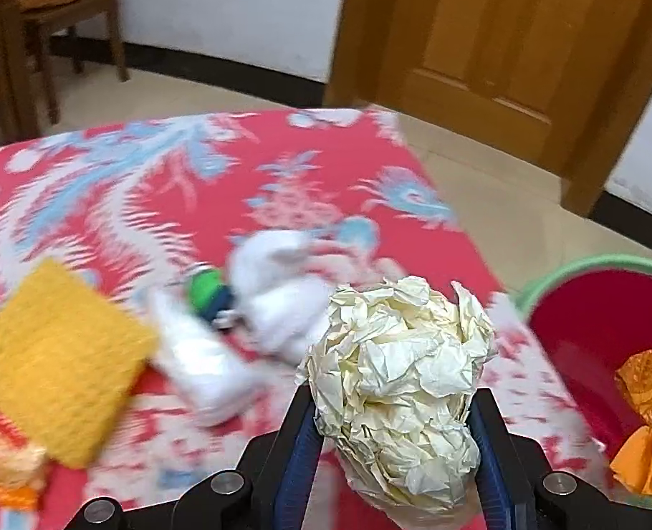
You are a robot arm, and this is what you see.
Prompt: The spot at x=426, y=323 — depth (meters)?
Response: 0.105 meters from the camera.

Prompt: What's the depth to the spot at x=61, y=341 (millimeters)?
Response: It's roughly 176 millimeters from the lens.

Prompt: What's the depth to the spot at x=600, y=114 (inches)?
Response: Looks like 46.6 inches.

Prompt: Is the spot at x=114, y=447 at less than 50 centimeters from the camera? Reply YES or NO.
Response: YES

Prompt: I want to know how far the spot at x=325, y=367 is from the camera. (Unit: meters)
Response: Roughly 0.097 meters from the viewpoint.

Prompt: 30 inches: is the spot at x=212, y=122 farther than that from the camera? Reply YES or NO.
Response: NO

